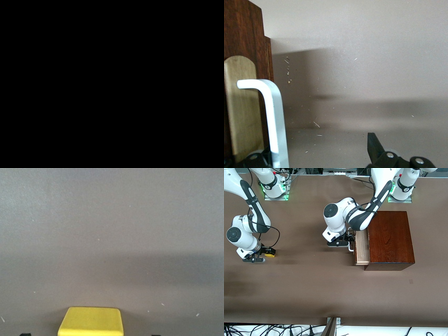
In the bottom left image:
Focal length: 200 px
The depth at point (x=132, y=179) is 18.1 cm.
From the look of it, point (x=45, y=199) is 18.0 cm from the camera.
Going straight from point (x=197, y=190) to point (x=98, y=310) covers 14.0 cm.
From the viewpoint of this photo, point (x=98, y=310) is 18.8 cm away.
The z-distance from the camera to point (x=203, y=302) is 19.5 cm.
Point (x=94, y=172) is at a depth of 17.9 cm.
Point (x=197, y=190) appears at a camera distance of 18.3 cm.
Point (x=33, y=233) lies at roughly 18.3 cm from the camera.
